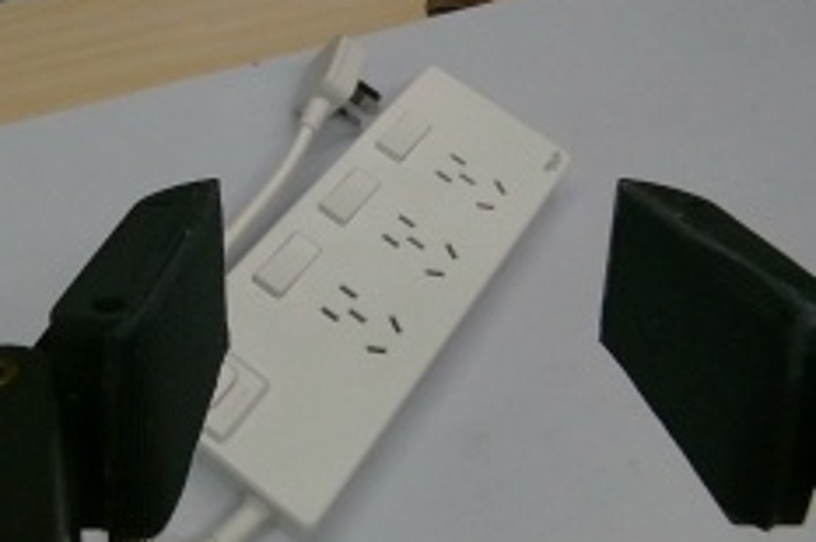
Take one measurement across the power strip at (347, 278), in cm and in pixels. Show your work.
Real span ≈ 8.5 cm
Edges: (275, 227), (444, 346)
Apparent span = sqrt((444 - 275)^2 + (346 - 227)^2) = 207 px
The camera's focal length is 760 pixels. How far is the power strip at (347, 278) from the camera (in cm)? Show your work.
Depth = focal length * real span / apparent span = 760 * 8.5 / 207 = 31.2 cm
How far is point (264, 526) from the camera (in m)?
0.282
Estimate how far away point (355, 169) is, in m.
0.339
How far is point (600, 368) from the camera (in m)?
0.337
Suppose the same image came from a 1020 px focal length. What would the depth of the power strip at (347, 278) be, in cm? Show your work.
Depth = focal length * real span / apparent span = 1020 * 8.5 / 207 = 41.9 cm
